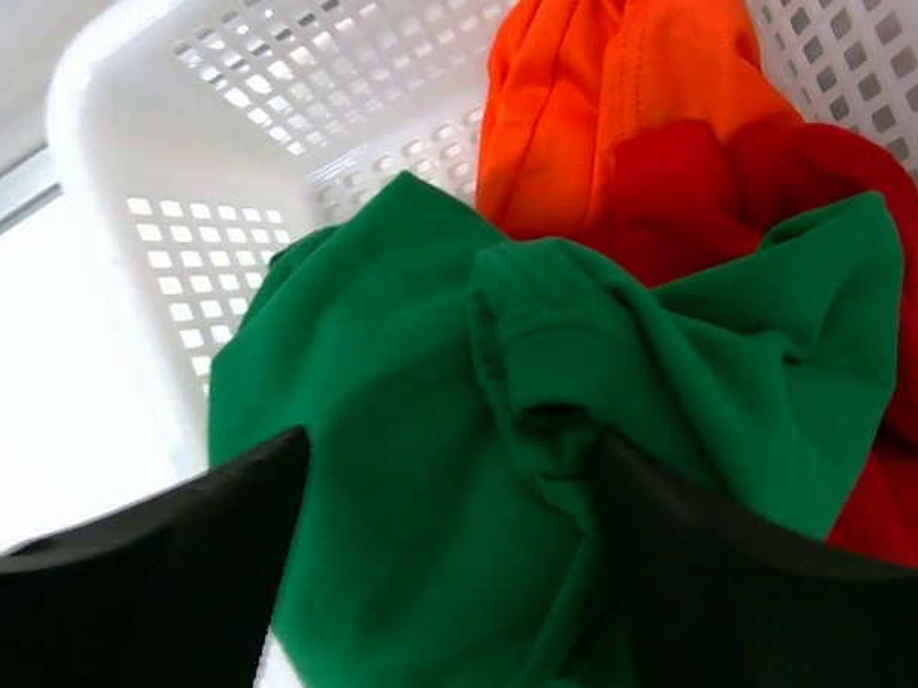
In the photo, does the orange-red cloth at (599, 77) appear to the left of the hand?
nope
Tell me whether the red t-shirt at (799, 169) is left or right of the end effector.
right
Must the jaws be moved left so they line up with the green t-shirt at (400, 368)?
yep
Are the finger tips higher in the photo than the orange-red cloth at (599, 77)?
nope
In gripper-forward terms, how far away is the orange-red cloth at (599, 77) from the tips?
5.6 inches
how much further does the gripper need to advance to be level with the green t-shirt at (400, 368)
0.7 inches
